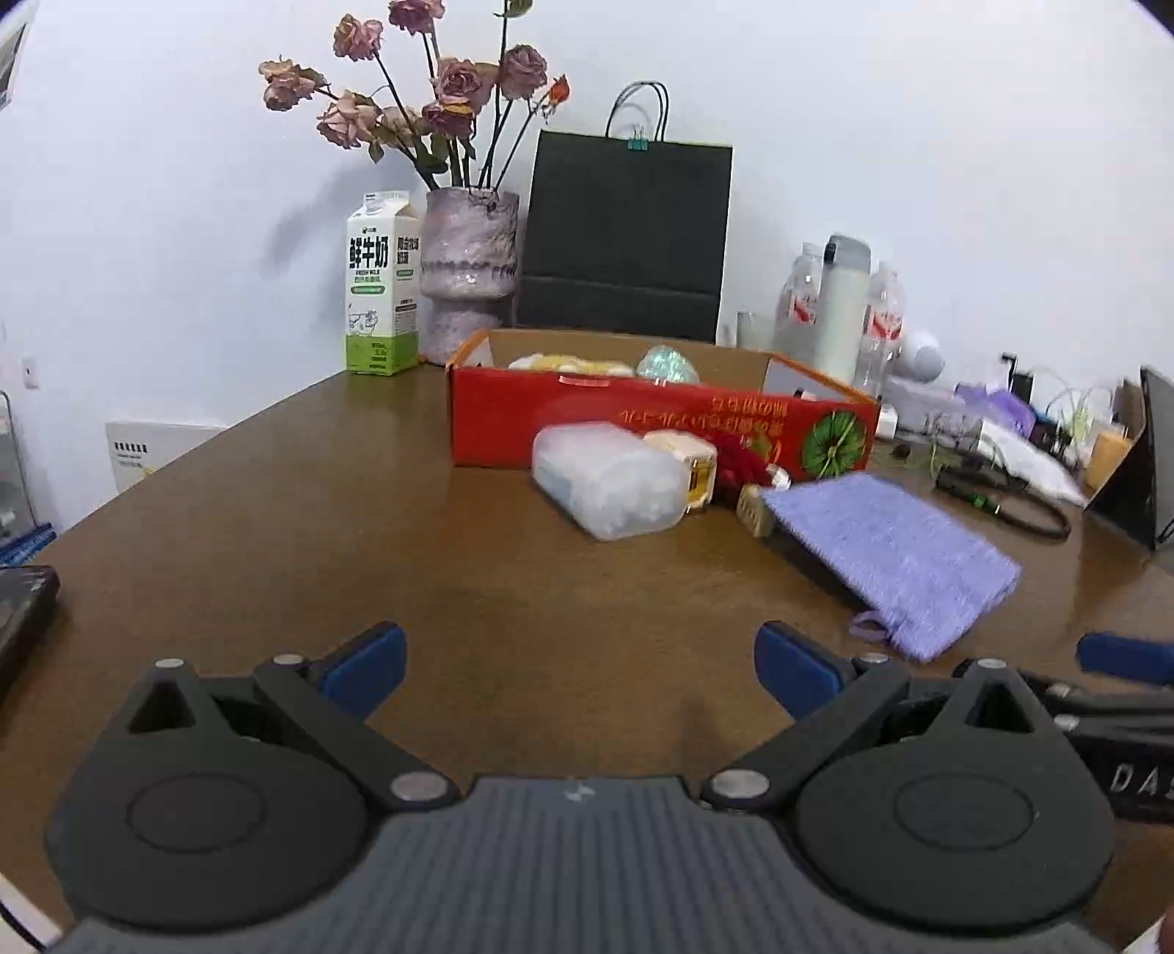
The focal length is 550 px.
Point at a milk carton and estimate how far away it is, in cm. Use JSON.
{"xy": [382, 294], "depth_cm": 60.0}
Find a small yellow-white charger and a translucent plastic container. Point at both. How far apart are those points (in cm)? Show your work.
Small yellow-white charger: pixel (694, 470), depth: about 33.4 cm
Translucent plastic container: pixel (610, 481), depth: about 29.4 cm
Offset in the image plane: about 5.5 cm
Depth offset = 33.4 - 29.4 = 4.0 cm
Distance = sqrt(offset in the image plane^2 + depth offset^2) = sqrt(5.5^2 + 4.0^2) = 6.8 cm
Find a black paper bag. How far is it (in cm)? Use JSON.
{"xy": [624, 235], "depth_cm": 63.1}
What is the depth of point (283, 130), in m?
0.67
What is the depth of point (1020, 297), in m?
0.68
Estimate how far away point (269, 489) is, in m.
0.33
